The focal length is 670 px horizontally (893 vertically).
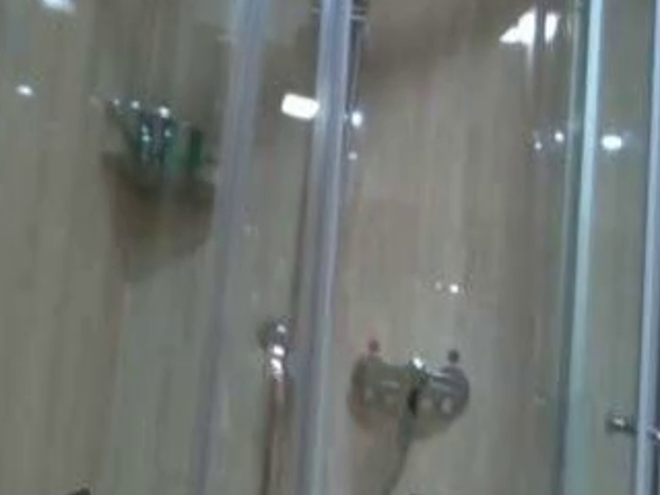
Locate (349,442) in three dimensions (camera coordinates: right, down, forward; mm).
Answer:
(28, 250, 1156)

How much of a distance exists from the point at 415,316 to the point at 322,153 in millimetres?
727

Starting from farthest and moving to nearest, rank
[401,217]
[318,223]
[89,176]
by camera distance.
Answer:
[401,217]
[89,176]
[318,223]

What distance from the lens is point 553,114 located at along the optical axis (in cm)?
125.3

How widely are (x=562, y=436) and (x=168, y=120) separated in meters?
0.766

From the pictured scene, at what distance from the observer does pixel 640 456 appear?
2.649 ft

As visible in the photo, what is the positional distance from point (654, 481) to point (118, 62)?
0.907m

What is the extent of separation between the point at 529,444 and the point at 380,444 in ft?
0.784

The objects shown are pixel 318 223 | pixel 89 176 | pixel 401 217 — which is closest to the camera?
pixel 318 223

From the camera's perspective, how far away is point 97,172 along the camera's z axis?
1.066m

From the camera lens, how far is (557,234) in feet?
3.991

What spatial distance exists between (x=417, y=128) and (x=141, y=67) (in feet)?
1.685

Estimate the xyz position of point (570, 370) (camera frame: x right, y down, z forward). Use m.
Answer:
(0.383, 0.153, 1.170)

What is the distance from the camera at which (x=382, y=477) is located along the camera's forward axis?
1147 mm

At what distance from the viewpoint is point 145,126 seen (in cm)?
114.6

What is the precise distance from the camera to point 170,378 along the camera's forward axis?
1.175 metres

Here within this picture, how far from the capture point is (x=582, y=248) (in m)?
1.188

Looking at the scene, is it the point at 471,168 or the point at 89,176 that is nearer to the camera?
the point at 89,176

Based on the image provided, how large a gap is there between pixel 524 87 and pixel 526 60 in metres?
0.038

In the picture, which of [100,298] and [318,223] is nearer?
[318,223]

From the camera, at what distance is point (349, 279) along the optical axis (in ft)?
3.947

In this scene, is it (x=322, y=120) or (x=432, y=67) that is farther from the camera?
(x=432, y=67)

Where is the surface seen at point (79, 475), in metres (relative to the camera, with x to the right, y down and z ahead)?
(-0.413, 0.281, 1.042)
